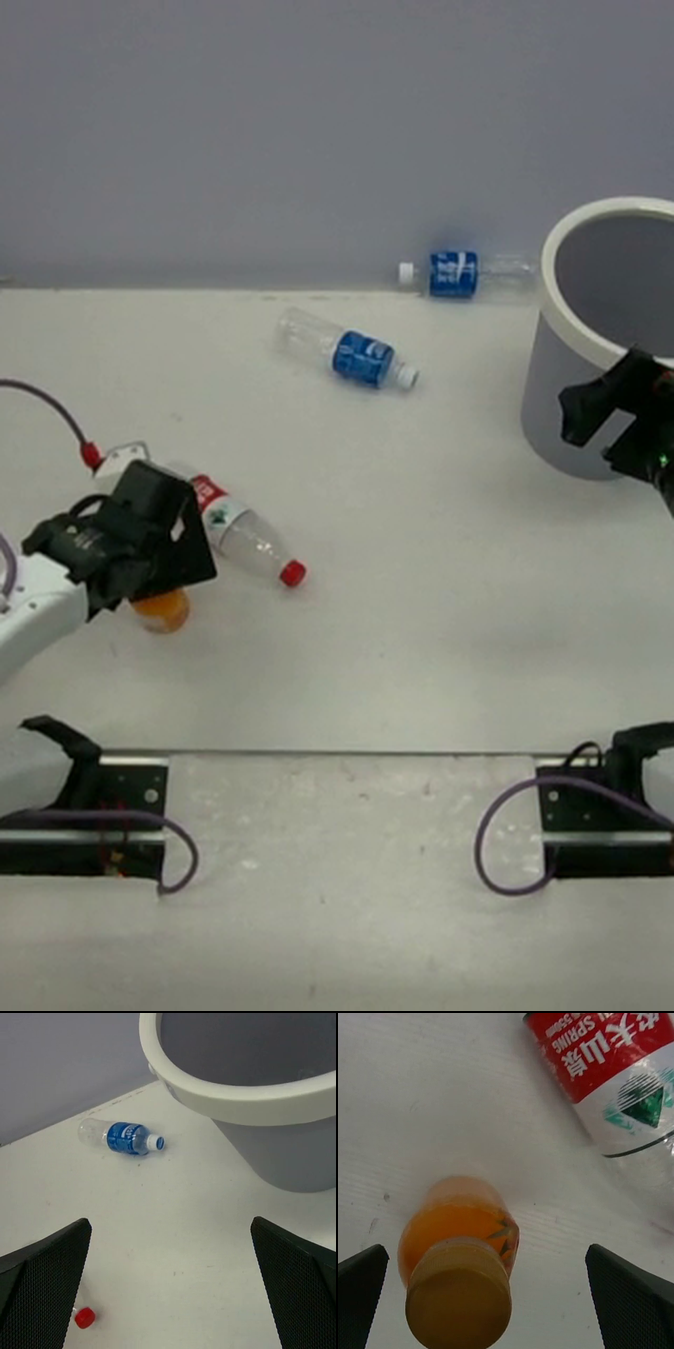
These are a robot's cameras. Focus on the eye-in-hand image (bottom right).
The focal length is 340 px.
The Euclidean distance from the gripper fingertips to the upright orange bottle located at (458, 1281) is 3 centimeters.
